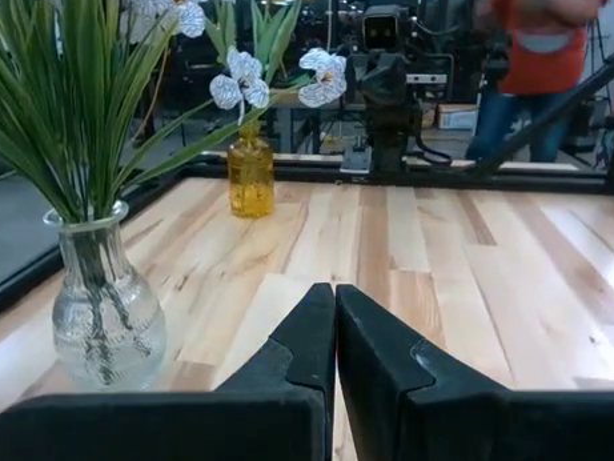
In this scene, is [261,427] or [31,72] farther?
[31,72]

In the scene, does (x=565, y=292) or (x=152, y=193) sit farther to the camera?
(x=152, y=193)

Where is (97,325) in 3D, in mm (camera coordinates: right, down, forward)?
(-135, 61, 272)

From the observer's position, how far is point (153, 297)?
0.997 ft

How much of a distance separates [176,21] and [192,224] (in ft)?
1.311

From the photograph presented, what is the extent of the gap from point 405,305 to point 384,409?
0.359 meters

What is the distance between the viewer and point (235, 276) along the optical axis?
462 mm

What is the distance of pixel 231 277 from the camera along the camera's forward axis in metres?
0.459

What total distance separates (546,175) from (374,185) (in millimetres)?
291

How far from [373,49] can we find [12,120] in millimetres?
455

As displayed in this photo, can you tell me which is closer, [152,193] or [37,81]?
[37,81]

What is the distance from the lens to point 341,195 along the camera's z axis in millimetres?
702

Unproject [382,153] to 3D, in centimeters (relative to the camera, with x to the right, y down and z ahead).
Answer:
(12.8, -13.0, 73.8)

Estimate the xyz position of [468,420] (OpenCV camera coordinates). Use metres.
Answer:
(0.015, 0.018, 0.041)

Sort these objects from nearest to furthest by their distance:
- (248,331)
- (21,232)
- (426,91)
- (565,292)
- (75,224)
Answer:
(75,224), (248,331), (565,292), (426,91), (21,232)

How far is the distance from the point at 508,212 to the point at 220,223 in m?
0.415

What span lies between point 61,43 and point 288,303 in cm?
27.9

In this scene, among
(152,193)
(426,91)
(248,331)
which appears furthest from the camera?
(152,193)

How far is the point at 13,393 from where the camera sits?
12.03 inches

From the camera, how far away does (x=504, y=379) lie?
1.067ft

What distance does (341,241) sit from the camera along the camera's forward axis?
1.782 ft

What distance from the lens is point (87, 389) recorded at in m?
0.296

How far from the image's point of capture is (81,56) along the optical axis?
0.767 feet
